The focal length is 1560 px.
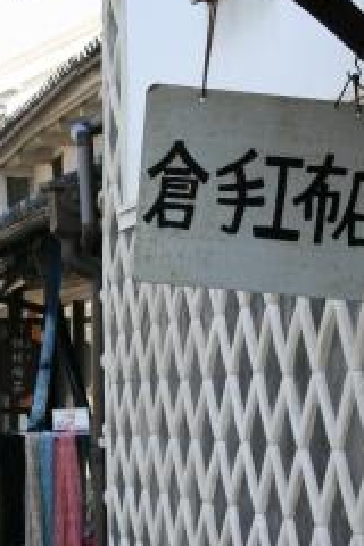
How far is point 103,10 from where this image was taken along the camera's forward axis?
8871 millimetres

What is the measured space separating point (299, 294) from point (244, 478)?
6.66ft

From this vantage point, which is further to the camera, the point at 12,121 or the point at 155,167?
the point at 12,121

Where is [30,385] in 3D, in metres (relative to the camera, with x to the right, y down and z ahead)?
(-1.39, 1.03, 14.25)

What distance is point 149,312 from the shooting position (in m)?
7.65

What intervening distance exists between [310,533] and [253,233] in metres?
1.69

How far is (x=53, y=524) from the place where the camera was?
26.2 ft

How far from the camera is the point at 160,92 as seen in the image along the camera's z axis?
4.44 m

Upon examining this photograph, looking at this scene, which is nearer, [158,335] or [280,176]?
[280,176]

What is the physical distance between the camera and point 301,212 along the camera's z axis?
4.58m

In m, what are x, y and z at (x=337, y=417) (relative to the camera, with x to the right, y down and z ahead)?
(0.54, 0.50, 5.40)

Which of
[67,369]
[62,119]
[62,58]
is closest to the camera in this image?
[67,369]

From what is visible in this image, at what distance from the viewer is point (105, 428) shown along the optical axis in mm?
8488

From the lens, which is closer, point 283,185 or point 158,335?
point 283,185

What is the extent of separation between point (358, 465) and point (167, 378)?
2155 millimetres

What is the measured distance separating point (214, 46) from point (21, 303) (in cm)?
650

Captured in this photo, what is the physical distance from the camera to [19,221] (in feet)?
32.6

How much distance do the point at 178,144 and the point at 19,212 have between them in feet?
19.3

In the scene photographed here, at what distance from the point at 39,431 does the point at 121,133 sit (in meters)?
1.72

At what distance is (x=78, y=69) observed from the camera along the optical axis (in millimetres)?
11662

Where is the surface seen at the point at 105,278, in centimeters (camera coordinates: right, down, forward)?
(-41, 3, 844)

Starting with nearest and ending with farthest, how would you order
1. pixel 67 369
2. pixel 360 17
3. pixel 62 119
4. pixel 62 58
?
pixel 360 17, pixel 67 369, pixel 62 119, pixel 62 58

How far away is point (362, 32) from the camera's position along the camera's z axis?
4.34m
